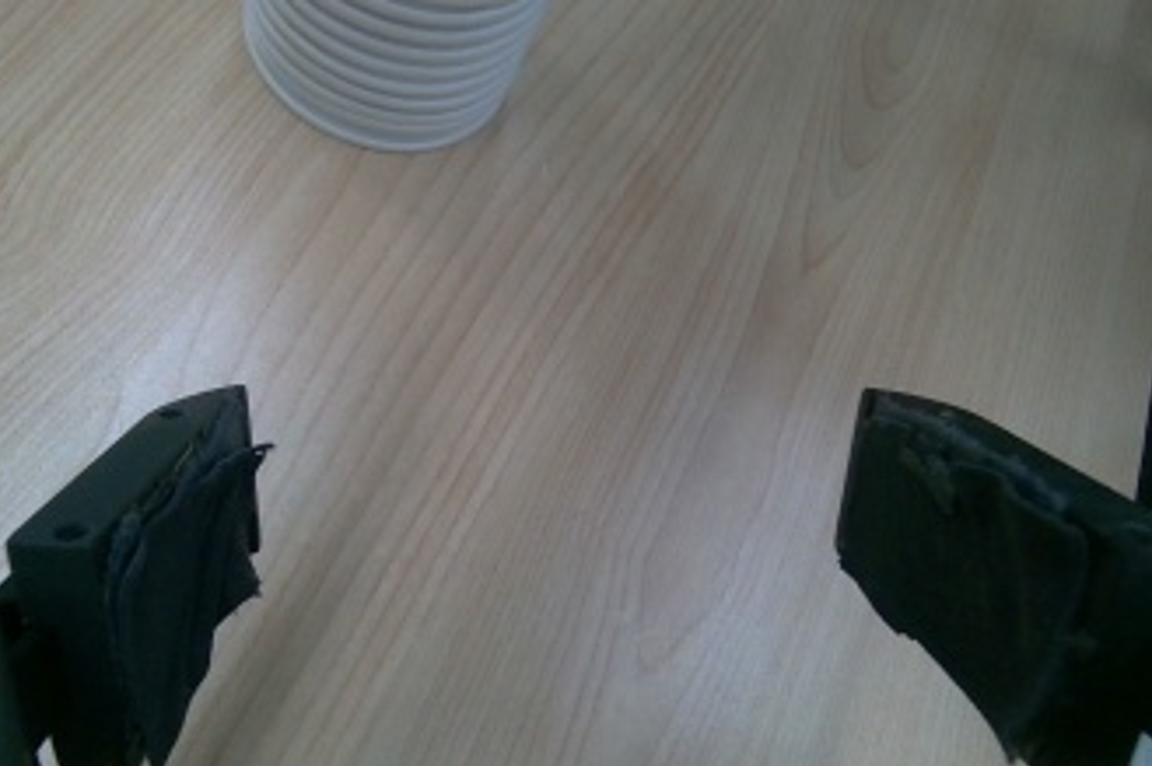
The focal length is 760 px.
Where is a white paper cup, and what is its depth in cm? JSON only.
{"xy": [393, 71], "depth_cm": 17.0}
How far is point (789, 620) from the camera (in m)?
0.19
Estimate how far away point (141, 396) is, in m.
0.16
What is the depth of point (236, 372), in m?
0.17
